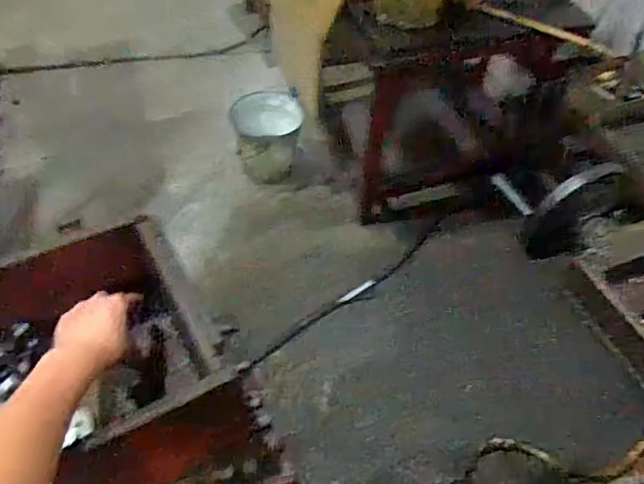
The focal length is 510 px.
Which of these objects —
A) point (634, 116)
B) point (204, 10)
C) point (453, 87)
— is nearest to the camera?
point (634, 116)

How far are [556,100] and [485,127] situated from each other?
8.61 inches

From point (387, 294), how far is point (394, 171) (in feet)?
1.465

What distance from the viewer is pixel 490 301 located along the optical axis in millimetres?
1486

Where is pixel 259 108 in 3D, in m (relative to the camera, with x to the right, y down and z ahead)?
(-0.232, -0.493, 1.883)

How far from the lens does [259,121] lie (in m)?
1.900

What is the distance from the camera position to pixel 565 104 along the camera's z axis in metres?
1.466

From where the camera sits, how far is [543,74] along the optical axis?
57.53 inches

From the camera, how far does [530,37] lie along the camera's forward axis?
4.612 feet

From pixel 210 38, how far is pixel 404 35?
129.6 centimetres

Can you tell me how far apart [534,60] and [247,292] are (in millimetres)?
1095

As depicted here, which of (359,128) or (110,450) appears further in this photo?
(359,128)

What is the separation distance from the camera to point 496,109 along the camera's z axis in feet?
5.158

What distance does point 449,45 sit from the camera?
1.440m

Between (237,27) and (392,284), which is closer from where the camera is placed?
(392,284)

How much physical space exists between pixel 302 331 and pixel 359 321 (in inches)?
6.72

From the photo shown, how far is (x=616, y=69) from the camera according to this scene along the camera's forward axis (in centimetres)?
135.3

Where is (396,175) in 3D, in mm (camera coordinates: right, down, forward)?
(252, -227, 1727)

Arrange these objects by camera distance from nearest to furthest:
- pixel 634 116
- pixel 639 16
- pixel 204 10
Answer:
1. pixel 634 116
2. pixel 639 16
3. pixel 204 10

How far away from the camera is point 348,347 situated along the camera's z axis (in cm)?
146.4

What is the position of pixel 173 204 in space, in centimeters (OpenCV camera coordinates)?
(-53.2, -13.5, 181.6)

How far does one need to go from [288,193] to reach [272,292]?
1.203ft
